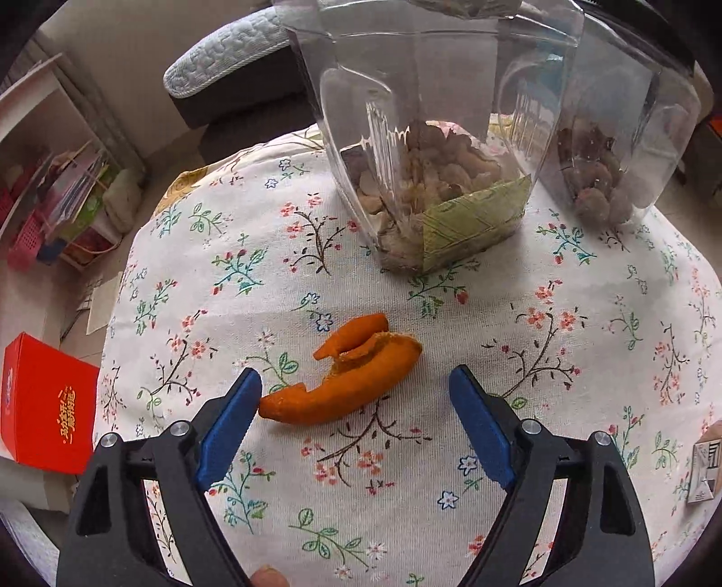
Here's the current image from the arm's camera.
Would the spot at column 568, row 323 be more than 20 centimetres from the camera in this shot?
No.
